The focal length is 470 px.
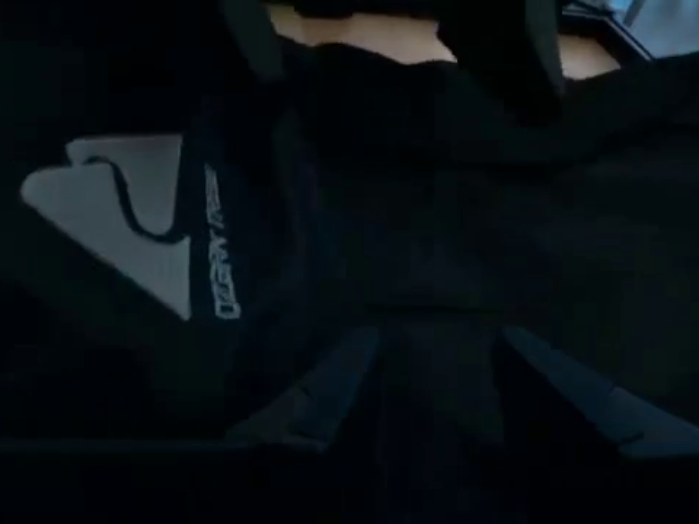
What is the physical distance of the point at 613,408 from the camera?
0.207 feet

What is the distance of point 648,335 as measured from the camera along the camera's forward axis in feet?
0.628

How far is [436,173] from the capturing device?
0.784ft

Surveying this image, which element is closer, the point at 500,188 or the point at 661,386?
the point at 661,386

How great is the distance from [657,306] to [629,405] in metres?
0.167

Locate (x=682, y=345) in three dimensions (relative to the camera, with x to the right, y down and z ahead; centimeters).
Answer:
(14.2, 3.6, 18.8)

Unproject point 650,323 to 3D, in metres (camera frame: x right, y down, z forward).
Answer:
(0.131, 0.027, 0.194)

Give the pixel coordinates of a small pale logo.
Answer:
(141, 219)

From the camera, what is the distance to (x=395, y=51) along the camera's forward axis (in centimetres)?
38.7

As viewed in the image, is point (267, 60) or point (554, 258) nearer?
point (267, 60)

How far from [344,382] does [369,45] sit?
36.8 cm

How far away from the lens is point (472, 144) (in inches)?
9.50

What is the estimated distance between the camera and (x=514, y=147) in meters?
0.242

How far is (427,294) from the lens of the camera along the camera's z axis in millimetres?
196

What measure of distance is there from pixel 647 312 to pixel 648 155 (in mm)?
102

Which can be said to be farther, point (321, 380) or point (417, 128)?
point (417, 128)

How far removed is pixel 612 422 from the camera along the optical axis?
0.196ft
